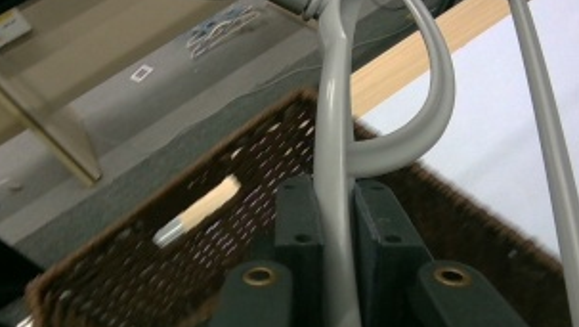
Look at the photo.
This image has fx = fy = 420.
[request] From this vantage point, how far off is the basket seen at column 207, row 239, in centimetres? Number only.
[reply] 36.1
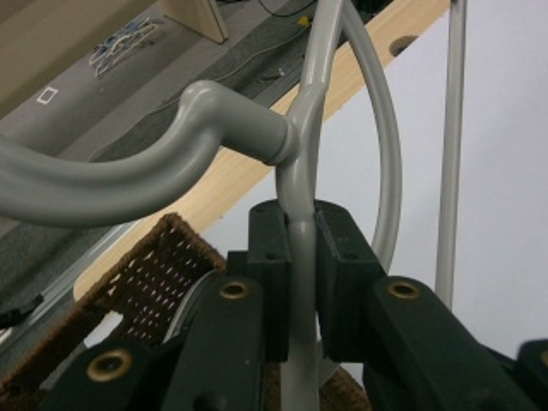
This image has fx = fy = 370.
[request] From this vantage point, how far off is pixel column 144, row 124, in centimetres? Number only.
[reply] 161.4
